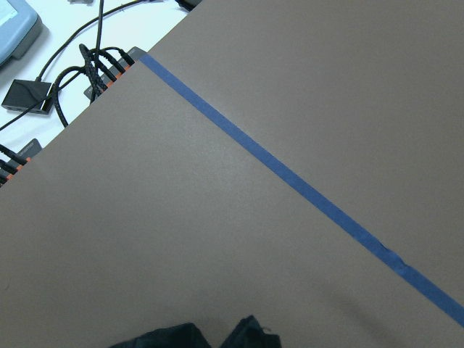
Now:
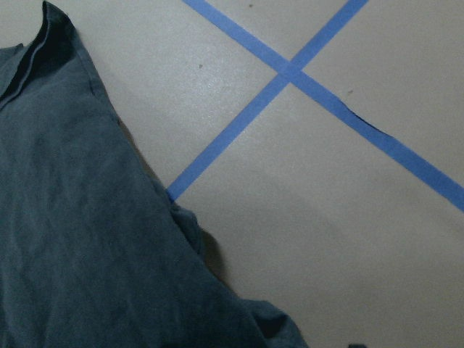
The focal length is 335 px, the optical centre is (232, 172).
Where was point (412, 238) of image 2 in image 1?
out of view
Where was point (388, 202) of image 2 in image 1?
out of view
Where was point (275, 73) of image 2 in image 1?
out of view
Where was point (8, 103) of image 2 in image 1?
out of view
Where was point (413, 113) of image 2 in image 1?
out of view
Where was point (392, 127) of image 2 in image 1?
out of view
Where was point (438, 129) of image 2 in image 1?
out of view
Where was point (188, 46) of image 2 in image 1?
out of view
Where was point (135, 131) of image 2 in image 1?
out of view
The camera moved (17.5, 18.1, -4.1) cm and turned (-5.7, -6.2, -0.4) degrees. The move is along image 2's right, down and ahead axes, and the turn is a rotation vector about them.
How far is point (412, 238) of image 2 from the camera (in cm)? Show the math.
In image 1: out of view, so can't triangulate
Depth ≈ 16.8 cm
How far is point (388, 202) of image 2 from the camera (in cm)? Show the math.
In image 1: out of view, so can't triangulate
Depth ≈ 17.6 cm
